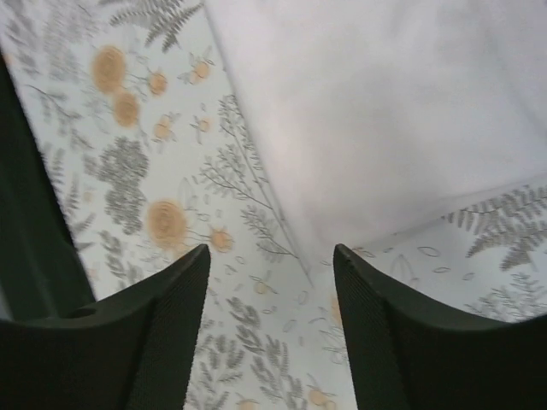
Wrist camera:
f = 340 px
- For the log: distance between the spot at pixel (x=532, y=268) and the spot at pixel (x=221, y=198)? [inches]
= 8.0
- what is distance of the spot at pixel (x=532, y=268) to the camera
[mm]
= 189
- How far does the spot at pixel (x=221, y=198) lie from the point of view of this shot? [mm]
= 260
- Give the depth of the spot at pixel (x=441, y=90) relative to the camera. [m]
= 0.199
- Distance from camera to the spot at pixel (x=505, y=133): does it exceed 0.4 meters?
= No.
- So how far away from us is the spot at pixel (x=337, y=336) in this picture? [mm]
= 234
